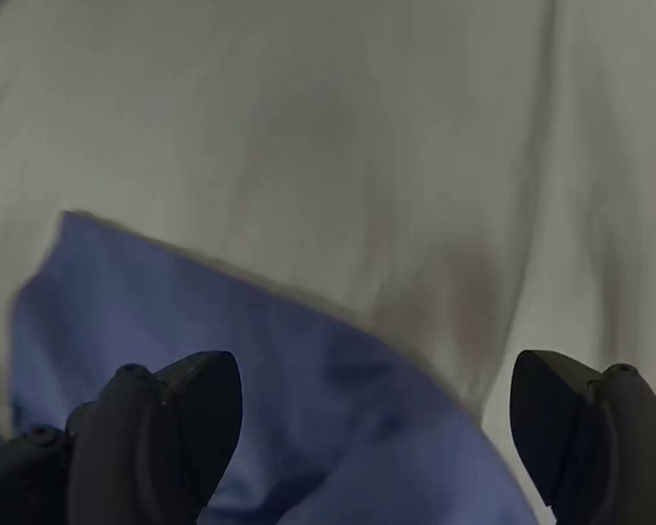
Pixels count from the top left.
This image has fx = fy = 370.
estimated depth of the spot at pixel column 400, row 74 (cm) ... 16.0
measured depth of the spot at pixel column 200, row 249 (cm) ... 15.6
direct distance the spot at pixel column 469, row 413–the spot at pixel column 576, row 349 (cm) ... 4.7
the spot at pixel column 576, row 349 z-depth (cm) ... 11.6
estimated depth of the spot at pixel column 176, row 88 (cm) ... 18.5
lens-to-spot at pixel column 208, row 71 distance (cm) ... 18.3
viewer distance to the spot at pixel column 444, row 37 (cm) ... 16.1
